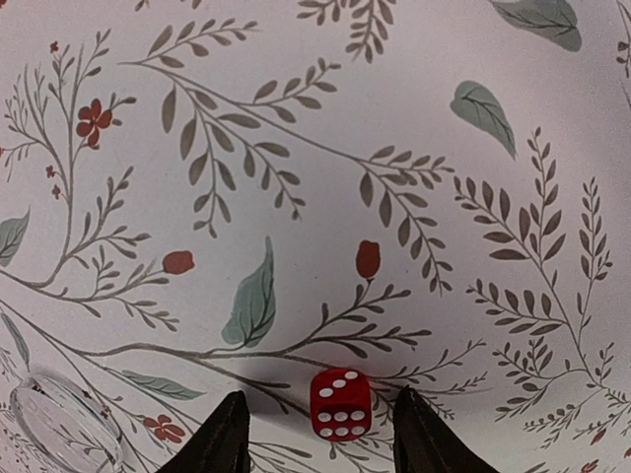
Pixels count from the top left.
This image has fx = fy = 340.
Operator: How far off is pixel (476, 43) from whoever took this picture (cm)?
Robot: 7.0 centimeters
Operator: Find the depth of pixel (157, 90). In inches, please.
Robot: 2.9 inches
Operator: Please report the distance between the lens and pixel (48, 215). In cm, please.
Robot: 8.3 centimeters
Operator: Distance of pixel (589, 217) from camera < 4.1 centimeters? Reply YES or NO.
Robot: NO
